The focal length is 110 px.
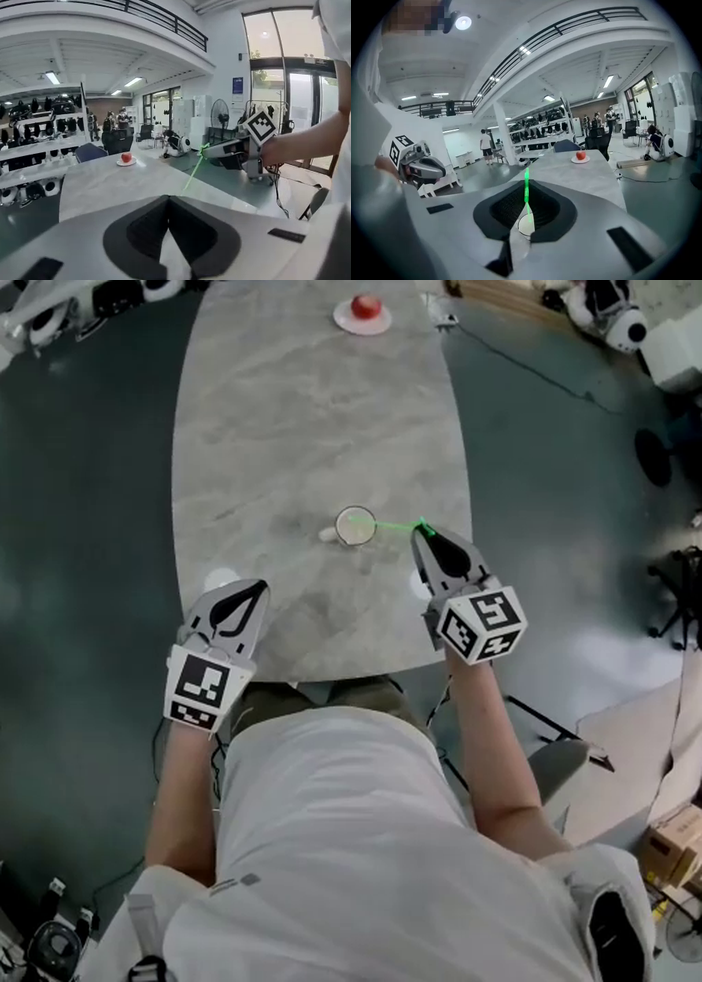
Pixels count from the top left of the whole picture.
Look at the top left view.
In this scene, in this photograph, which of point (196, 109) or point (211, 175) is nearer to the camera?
point (211, 175)

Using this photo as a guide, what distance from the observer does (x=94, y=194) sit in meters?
0.444

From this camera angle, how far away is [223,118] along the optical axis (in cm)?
240.4

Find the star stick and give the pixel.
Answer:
(193,173)

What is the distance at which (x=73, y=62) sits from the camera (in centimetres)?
196.1

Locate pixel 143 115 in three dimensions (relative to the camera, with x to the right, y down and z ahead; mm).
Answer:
(-1612, -1287, 5631)

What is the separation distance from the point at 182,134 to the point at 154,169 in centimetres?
330.8

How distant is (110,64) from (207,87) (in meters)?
3.060

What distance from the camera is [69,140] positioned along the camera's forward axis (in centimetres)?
129.6

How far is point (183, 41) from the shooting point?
2.084 meters

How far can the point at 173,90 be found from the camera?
4.797m

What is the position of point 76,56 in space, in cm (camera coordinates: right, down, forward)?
(-233.0, -204.4, 174.8)

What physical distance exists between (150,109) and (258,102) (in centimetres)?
464.4

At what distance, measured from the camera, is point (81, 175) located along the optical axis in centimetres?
58.8

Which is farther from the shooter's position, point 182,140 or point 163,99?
point 163,99

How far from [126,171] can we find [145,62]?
2861 mm

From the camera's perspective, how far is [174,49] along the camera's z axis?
2.047m

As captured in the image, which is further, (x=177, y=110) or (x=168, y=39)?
(x=177, y=110)
